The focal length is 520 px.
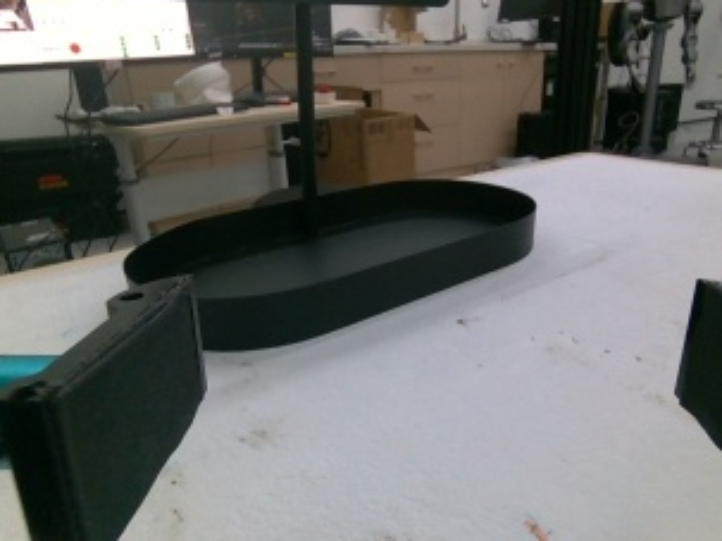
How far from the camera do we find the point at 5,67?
139.8cm

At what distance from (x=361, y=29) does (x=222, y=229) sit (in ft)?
9.770

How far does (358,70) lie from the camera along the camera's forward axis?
9.123 feet

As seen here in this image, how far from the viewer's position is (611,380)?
225 mm

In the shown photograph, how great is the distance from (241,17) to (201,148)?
52.5 centimetres

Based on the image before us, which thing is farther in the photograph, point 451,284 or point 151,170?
point 151,170

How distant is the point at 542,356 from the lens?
246 mm

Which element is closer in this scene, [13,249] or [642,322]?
[642,322]

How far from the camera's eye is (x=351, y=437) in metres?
0.202

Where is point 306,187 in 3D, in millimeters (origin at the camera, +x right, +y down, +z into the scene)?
(-42, -65, 406)

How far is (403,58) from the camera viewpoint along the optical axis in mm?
2892

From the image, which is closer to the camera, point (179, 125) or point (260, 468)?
point (260, 468)

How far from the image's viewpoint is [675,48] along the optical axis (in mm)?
3511

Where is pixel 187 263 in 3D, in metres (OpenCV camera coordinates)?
(-0.122, -0.005, 0.371)

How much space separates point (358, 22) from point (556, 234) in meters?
2.967

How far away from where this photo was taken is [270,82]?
2.035 meters

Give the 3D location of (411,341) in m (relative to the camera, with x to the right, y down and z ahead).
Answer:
(0.026, 0.037, 0.267)

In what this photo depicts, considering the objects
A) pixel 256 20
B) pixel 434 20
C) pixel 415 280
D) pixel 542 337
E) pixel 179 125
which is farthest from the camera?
pixel 434 20

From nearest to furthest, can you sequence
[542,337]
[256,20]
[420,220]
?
[542,337] < [420,220] < [256,20]

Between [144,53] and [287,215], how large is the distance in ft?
4.797

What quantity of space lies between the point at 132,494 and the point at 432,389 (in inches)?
6.77

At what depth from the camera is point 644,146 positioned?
319.3cm

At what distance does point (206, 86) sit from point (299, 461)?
1760 mm
